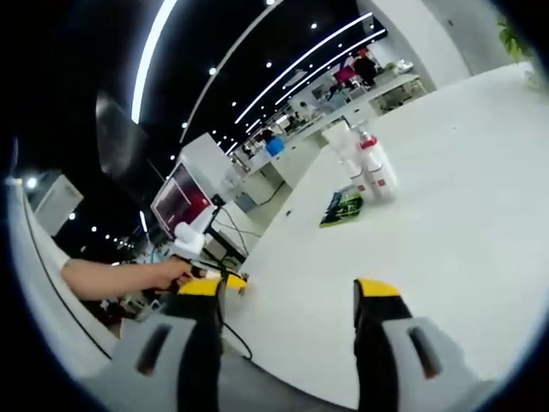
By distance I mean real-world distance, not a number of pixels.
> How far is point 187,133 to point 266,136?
Somewhere around 225 centimeters.
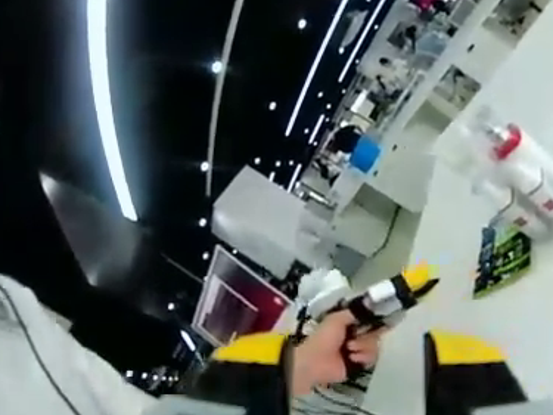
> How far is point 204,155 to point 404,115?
Somewhere around 271 centimeters.
